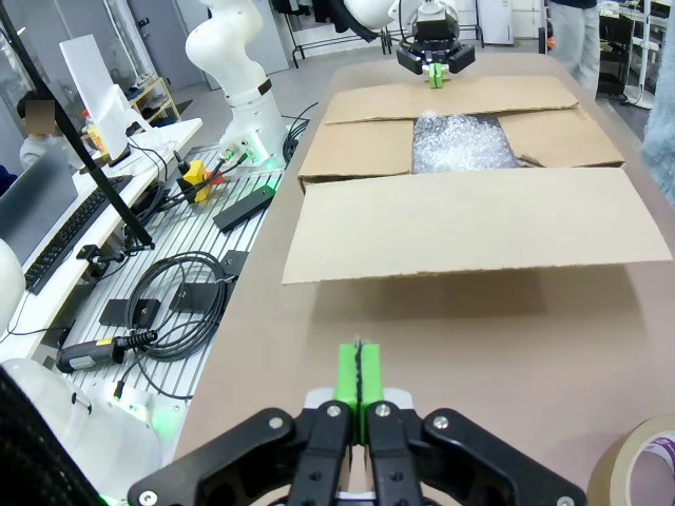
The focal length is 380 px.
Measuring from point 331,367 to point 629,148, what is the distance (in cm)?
57.5

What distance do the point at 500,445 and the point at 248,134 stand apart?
3.003ft

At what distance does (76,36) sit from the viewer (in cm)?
220.7

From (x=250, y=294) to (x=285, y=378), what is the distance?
0.128 metres

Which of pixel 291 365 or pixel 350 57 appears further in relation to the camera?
pixel 350 57

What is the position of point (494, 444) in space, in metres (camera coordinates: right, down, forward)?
(0.041, 0.048, 0.086)

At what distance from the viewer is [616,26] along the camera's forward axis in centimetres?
175.2

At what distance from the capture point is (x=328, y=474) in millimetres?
81

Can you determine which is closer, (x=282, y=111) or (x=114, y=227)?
(x=114, y=227)

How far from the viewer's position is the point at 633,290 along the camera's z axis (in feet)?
1.047

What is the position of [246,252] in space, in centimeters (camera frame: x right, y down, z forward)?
(-17.9, -2.0, 71.5)

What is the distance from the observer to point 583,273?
13.86 inches

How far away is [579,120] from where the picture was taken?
1.216 ft

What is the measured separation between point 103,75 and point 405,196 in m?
1.275

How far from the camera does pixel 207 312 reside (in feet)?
2.034

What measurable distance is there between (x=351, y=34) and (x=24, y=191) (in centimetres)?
386.6

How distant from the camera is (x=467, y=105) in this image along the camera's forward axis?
1.439 feet

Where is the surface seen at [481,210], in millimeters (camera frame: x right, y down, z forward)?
(125, -46, 311)

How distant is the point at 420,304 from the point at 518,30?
4.322 m

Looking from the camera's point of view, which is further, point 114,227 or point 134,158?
point 134,158

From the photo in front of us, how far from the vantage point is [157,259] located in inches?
30.91

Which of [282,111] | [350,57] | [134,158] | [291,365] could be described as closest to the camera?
[291,365]

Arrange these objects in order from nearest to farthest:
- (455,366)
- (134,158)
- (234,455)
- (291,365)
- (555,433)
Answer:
(234,455)
(555,433)
(455,366)
(291,365)
(134,158)
